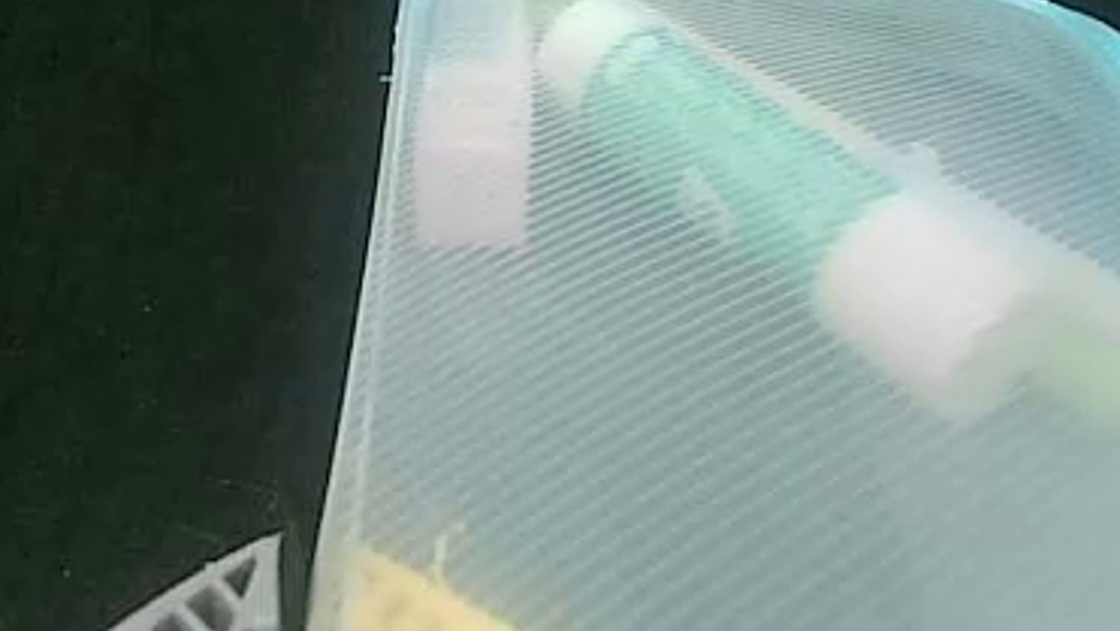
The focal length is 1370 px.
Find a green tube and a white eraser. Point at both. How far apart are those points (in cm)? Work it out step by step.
Green tube: at (713, 137), depth ≈ 27.3 cm
White eraser: at (481, 137), depth ≈ 26.6 cm
Gap across the image ≈ 4.6 cm
Depth gap = 27.3 - 26.6 = 0.7 cm
Distance = √(gap across the image² + depth gap²) = √(4.6² + 0.7²) = 4.7 cm
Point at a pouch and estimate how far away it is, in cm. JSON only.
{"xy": [804, 469], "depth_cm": 24.1}
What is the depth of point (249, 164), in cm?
28.6
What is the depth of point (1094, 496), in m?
0.248
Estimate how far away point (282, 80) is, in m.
0.292
